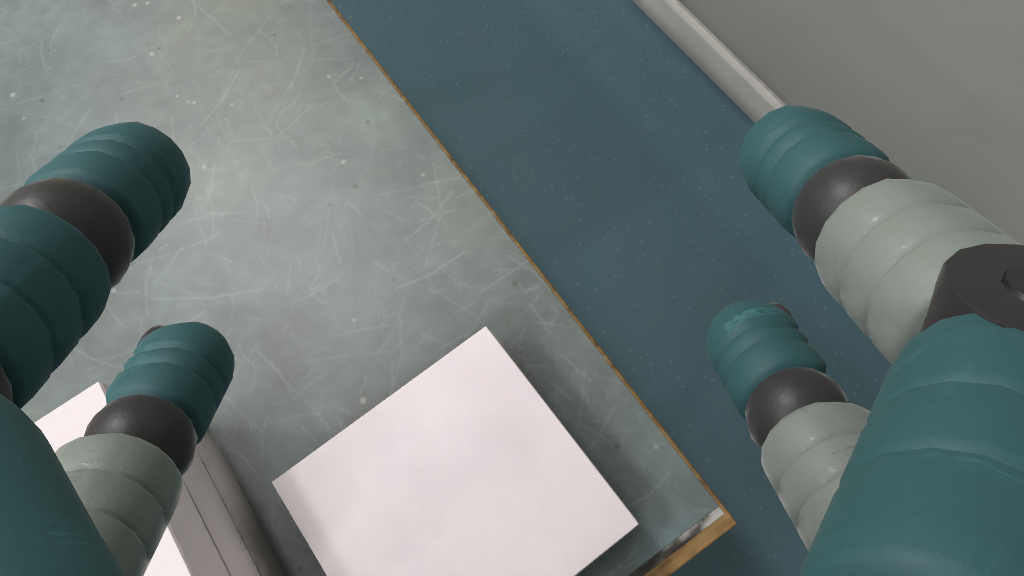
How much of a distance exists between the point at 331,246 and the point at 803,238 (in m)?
0.609

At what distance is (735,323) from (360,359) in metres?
0.532

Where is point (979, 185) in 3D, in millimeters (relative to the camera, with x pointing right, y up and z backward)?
(703, 154, -1135)

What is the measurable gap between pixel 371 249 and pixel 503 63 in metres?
1.086

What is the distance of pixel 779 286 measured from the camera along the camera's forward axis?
4.640 ft

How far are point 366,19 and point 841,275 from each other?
1.787 meters

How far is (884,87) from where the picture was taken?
46.68 inches

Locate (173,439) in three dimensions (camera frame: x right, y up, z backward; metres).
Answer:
(-0.051, -0.023, -0.114)

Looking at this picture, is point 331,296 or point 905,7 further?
point 905,7

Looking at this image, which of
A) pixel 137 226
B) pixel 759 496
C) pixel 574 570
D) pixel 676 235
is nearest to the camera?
pixel 137 226

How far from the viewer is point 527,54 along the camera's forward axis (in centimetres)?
165.3

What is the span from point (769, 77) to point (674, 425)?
68.0cm

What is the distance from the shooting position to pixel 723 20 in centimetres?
145.1

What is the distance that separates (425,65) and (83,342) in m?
1.154

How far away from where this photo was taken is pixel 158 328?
13.5 cm

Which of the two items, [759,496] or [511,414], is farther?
[759,496]

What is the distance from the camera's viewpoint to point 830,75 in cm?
127.9

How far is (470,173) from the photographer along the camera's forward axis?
5.120ft

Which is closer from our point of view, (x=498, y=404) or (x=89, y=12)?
(x=498, y=404)

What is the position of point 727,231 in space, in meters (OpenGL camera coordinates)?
(0.418, 0.109, -1.463)

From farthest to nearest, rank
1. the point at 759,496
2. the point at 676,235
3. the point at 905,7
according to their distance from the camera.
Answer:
the point at 676,235
the point at 759,496
the point at 905,7

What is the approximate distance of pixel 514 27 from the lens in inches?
66.23

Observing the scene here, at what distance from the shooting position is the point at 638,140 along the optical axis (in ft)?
5.092
